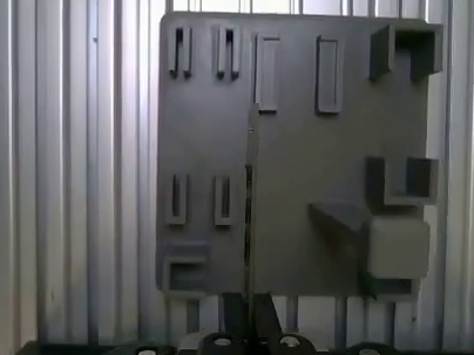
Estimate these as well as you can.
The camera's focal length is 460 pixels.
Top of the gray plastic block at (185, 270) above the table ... 1.6 inches.
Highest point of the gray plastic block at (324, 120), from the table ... 5.7 inches.
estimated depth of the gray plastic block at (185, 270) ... 13.5 inches.
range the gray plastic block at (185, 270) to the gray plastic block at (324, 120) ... 6.1 inches.
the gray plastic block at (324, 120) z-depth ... 13.9 inches.
